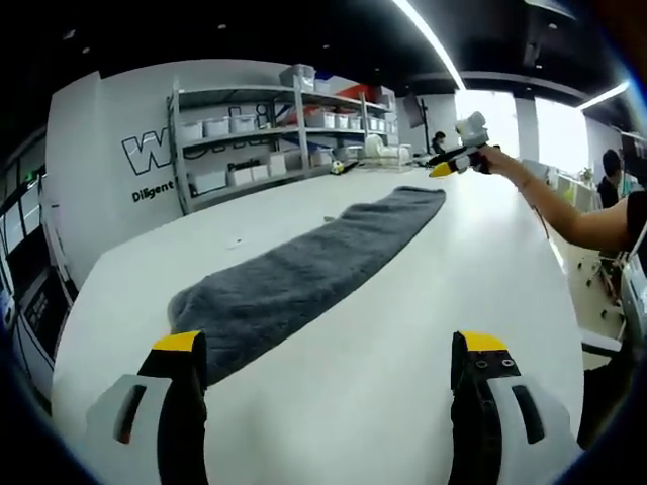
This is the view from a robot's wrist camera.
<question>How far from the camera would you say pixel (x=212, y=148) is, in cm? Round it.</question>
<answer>around 220 cm</answer>
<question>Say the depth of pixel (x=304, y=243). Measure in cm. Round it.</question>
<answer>around 37 cm</answer>
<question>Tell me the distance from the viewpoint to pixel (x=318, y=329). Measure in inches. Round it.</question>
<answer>around 8 in</answer>
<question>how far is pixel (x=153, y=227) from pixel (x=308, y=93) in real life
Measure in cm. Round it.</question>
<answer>around 258 cm</answer>
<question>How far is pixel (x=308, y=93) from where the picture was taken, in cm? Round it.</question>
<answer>around 238 cm</answer>
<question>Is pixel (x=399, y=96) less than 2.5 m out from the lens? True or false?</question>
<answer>false</answer>
